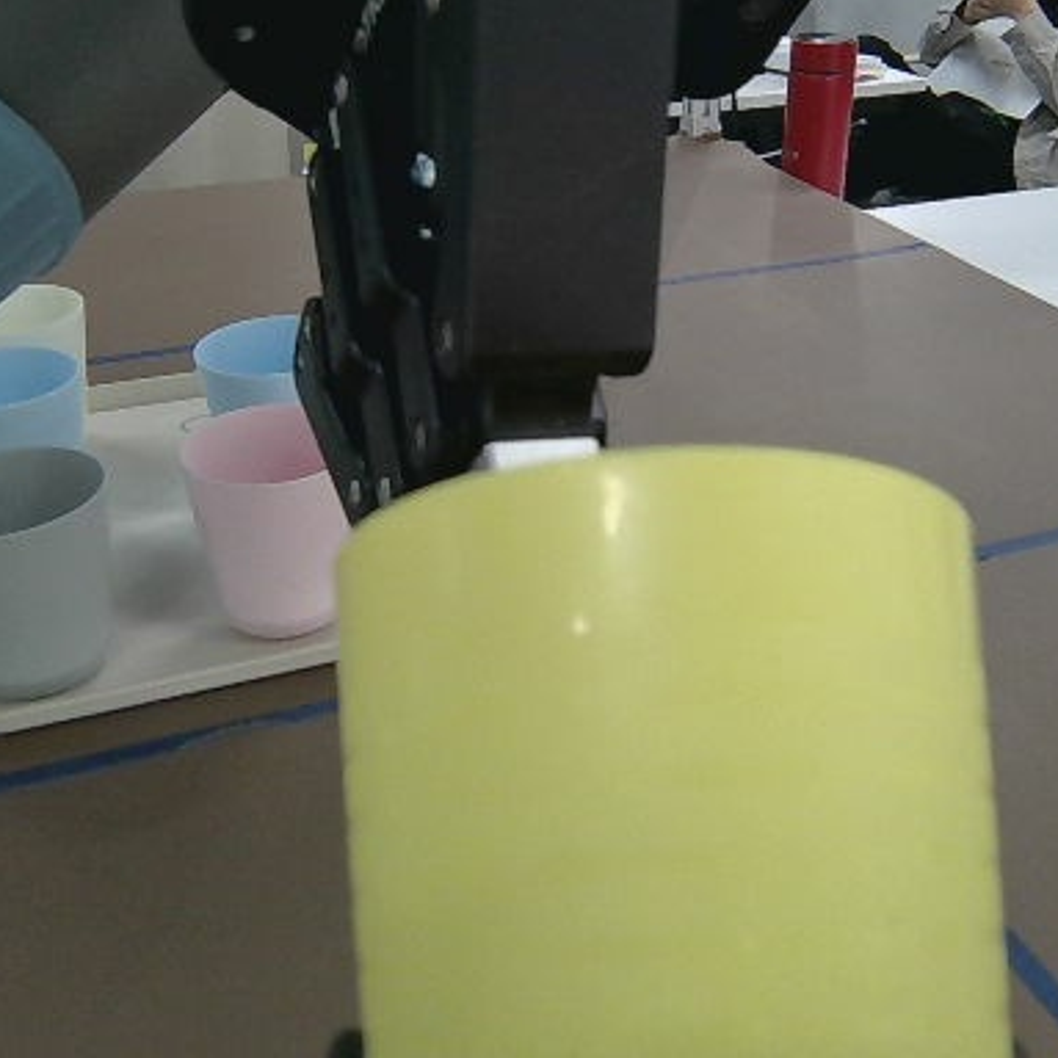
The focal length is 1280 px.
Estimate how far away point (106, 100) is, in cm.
35.0
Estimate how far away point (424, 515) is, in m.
0.12
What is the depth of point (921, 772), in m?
0.12
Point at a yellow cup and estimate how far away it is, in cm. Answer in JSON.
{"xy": [667, 741], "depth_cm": 10.9}
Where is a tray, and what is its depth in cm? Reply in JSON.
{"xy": [178, 645], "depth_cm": 54.9}
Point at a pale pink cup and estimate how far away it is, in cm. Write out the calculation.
Location: (263, 493)
Edges: (234, 413), (307, 631)
Apparent span = sqrt((307 - 234)^2 + (631 - 413)^2) = 230 px
True span ≈ 10.0 cm
Depth = focal length * true span / apparent span = 1280 * 10.0 / 230 = 55.7 cm
